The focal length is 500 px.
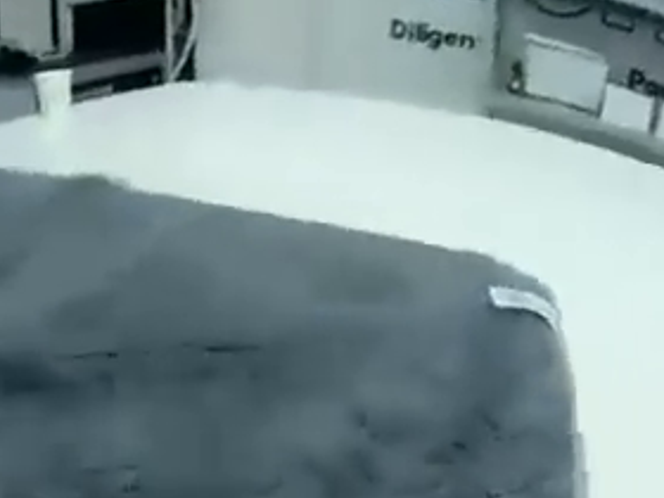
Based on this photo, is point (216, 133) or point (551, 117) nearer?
point (216, 133)

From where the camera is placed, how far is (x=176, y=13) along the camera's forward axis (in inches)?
100.96

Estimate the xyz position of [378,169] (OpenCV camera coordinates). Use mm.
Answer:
(51, -85, 538)

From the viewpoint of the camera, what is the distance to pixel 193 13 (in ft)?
8.484

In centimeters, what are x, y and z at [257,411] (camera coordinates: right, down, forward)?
(-2.9, 6.5, 19.2)

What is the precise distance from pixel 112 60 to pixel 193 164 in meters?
2.373

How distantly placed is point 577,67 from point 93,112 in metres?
1.972

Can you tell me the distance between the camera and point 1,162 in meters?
0.526

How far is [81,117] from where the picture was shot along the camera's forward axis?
2.576 feet

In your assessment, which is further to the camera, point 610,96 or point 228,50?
point 228,50

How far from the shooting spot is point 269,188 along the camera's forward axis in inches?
17.67

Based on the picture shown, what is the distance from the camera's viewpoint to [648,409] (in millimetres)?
216

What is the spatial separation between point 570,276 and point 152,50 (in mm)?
2901

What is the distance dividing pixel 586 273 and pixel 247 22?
2.690 meters

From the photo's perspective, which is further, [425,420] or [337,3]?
[337,3]

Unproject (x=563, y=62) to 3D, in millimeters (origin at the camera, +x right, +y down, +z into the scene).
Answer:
(1050, -825, 1953)

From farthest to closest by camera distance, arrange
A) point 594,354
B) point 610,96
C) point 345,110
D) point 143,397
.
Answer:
point 610,96
point 345,110
point 594,354
point 143,397

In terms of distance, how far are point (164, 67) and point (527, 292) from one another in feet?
9.484

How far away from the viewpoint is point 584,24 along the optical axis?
214.7 cm

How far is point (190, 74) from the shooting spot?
111.22 inches

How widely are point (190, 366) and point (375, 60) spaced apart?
2.674 metres

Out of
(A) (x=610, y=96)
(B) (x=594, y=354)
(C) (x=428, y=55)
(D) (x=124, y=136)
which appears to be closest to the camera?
(B) (x=594, y=354)

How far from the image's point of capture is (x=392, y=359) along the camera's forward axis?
0.228 meters
